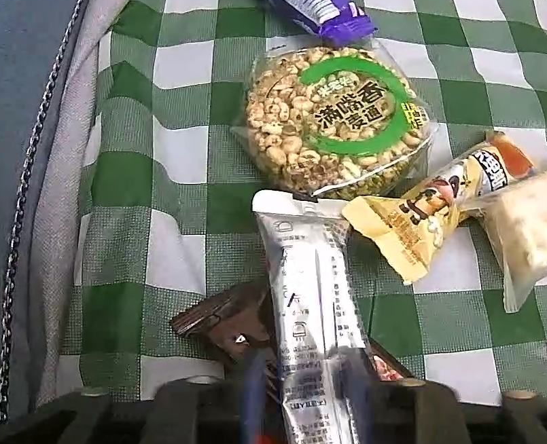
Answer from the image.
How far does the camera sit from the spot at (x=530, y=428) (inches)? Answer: 3
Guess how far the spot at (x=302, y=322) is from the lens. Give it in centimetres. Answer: 15
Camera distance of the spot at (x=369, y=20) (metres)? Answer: 0.25
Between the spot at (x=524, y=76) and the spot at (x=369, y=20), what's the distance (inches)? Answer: 4
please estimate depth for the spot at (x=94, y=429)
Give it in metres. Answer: 0.08
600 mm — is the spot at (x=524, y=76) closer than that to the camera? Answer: Yes.
